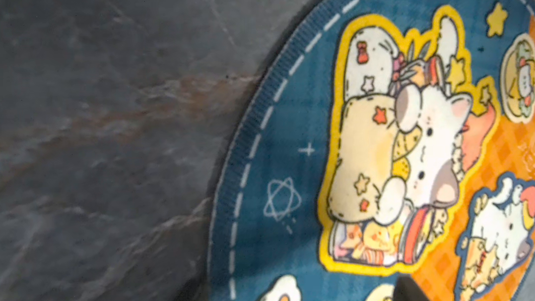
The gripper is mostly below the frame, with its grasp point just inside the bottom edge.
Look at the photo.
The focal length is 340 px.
how far left or right do the fingers have to go to be in line with the blue-and-orange coaster at (394, 157) -> 3.6 cm to the right
How far is it, along the gripper's heading, from the fingertips to the blue-and-orange coaster at (394, 157)? -> 3.5 cm
